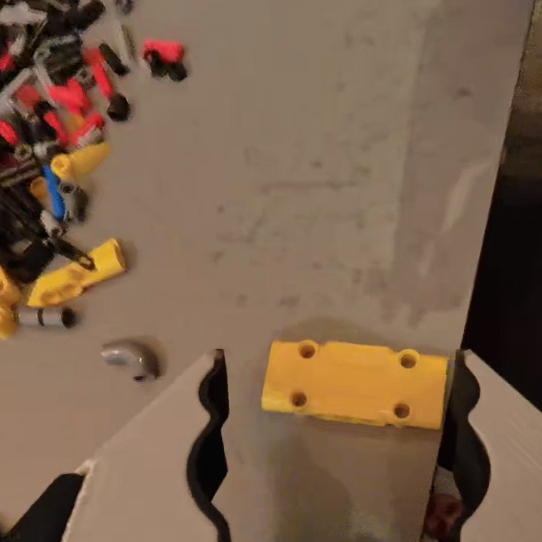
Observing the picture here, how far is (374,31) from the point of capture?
0.236 meters

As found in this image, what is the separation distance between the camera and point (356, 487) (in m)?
0.144

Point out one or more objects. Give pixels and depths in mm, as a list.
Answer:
- grey table [315,92]: 227 mm

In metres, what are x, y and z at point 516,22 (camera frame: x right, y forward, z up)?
(0.098, 0.221, 0.091)

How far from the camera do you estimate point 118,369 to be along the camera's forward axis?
0.185 meters

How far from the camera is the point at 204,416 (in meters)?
0.103

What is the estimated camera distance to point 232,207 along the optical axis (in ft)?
0.686

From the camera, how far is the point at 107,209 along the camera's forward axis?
0.222m

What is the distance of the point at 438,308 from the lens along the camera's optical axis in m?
0.168

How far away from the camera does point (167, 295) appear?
0.196 m

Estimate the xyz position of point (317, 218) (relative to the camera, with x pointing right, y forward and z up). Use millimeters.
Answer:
(19, 197, 16)
